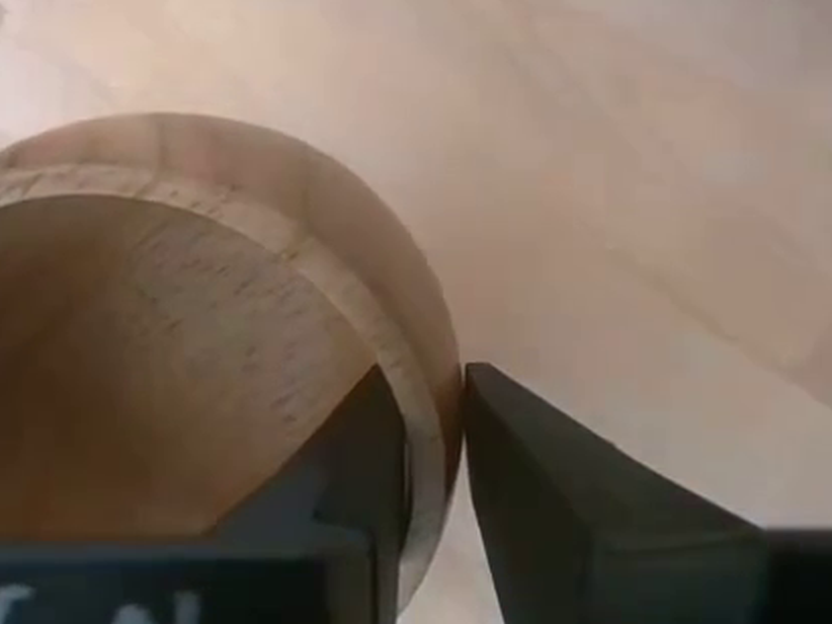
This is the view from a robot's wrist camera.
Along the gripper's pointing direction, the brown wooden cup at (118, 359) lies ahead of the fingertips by 17 mm.
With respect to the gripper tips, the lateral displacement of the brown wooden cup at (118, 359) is 60 mm to the left.
